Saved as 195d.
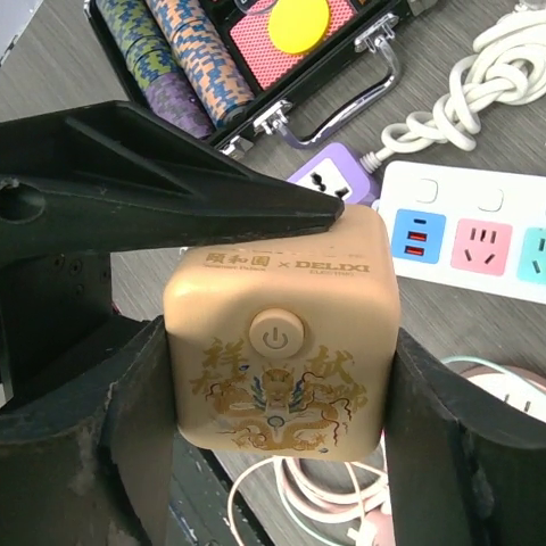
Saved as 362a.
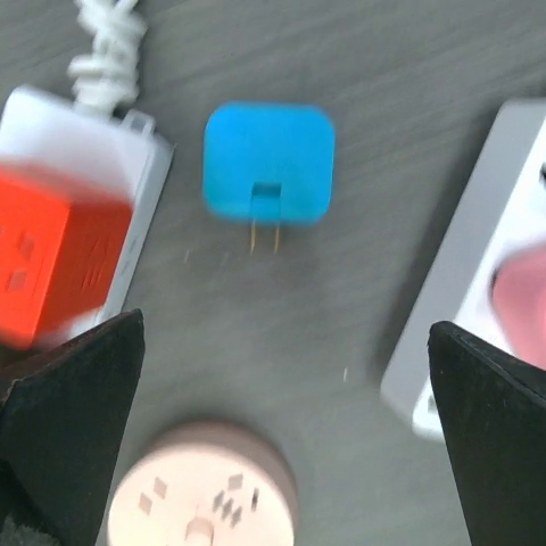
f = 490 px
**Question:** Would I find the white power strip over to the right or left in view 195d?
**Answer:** Right.

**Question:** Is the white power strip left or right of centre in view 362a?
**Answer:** Left.

